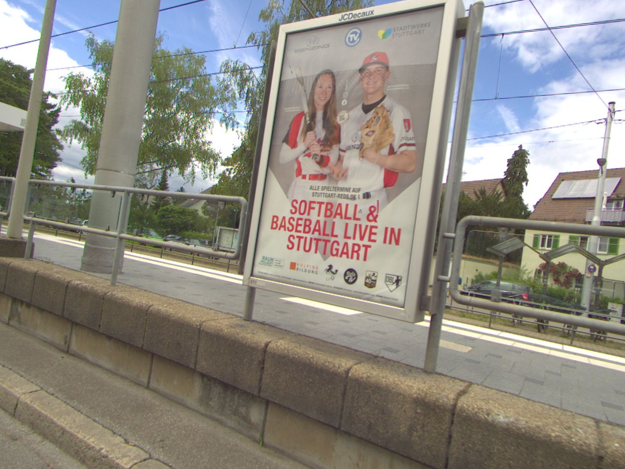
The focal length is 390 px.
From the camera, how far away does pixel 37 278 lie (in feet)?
13.3

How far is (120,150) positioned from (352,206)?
324 cm

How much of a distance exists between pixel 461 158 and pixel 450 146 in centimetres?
10

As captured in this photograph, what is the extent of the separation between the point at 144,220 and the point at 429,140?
2444cm

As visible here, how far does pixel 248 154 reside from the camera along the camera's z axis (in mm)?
18382

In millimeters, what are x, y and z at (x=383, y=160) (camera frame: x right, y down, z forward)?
(437, -440, 2412)

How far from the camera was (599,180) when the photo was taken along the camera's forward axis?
20150mm

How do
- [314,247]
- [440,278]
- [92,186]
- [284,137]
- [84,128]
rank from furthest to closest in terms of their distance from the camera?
[84,128] → [92,186] → [284,137] → [314,247] → [440,278]

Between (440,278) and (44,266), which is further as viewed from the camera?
(44,266)

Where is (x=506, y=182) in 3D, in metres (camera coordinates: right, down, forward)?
(25.03, -6.38, 49.53)

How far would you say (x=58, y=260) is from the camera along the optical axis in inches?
206

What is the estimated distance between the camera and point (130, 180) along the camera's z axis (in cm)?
464

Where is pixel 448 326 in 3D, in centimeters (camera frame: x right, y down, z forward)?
(371, 242, 1046)

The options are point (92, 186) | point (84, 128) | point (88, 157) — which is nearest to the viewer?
point (92, 186)

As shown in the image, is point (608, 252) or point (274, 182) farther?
point (608, 252)

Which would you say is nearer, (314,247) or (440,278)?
(440,278)

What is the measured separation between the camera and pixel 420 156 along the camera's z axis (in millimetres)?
2297

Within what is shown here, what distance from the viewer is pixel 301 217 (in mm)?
2697

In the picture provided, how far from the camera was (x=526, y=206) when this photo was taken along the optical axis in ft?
138

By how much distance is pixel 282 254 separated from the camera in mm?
2749

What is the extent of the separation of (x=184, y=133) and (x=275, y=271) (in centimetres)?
2849

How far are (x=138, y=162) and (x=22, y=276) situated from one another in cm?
162

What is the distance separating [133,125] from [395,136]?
11.3 ft
